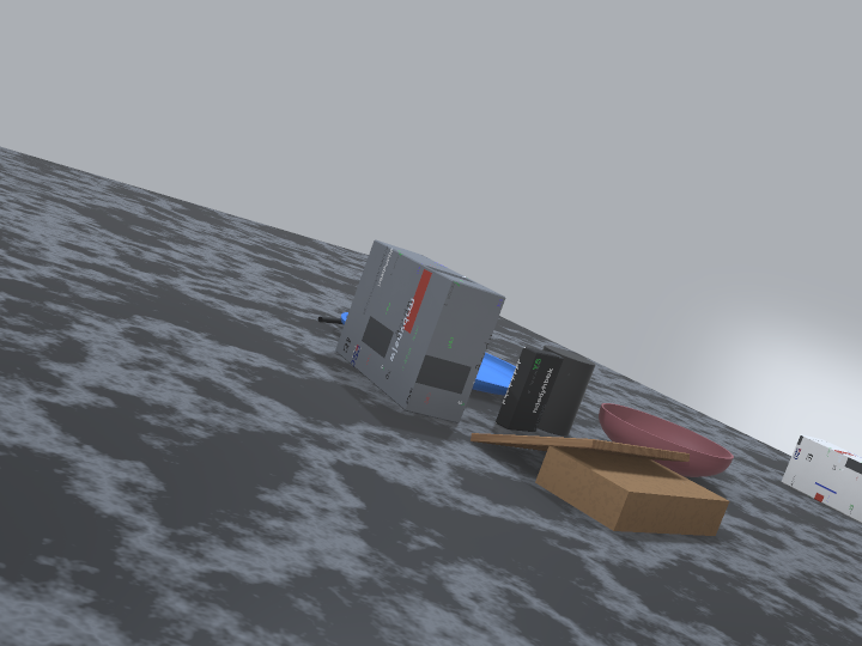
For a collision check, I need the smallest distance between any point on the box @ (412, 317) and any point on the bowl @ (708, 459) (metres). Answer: ~0.13 m
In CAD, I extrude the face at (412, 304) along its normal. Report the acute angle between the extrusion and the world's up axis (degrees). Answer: ~90°
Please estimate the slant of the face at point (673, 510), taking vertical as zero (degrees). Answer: ~0°
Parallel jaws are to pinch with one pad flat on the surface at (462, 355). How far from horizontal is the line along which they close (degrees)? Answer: ~0°
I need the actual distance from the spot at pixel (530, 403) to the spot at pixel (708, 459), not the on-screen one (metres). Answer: ~0.13 m
